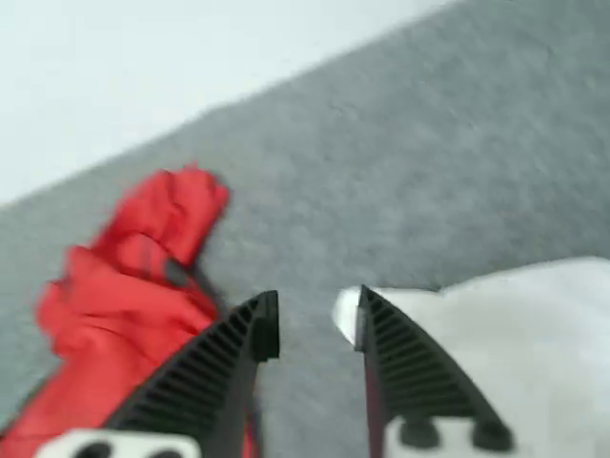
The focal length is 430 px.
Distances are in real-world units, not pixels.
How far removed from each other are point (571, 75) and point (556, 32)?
0.166 feet

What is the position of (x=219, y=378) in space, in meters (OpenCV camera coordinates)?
(-0.018, 0.032, 0.094)

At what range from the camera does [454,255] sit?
0.273m

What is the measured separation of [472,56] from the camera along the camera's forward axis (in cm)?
35.6

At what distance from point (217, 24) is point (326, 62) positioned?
0.108 meters

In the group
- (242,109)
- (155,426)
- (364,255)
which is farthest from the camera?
(242,109)

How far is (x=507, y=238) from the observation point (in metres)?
0.267

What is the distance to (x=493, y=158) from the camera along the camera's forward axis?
0.299 m

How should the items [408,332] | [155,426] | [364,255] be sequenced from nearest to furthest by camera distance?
[155,426] < [408,332] < [364,255]

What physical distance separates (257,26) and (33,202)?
1.041 feet

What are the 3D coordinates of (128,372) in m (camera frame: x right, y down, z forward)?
(-0.112, 0.091, 0.276)

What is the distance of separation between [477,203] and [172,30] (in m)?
0.296

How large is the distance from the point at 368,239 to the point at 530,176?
11.3 centimetres

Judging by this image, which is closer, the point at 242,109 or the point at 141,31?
the point at 141,31

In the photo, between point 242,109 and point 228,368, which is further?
point 242,109

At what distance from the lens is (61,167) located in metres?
0.479

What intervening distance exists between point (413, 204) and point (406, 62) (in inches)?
5.99

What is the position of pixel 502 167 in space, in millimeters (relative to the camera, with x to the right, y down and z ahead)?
(135, -42, 293)

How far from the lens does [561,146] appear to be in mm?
285

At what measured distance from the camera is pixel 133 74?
40.8 centimetres

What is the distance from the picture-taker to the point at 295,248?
320mm

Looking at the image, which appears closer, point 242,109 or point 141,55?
point 141,55

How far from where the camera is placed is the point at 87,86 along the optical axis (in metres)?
0.408
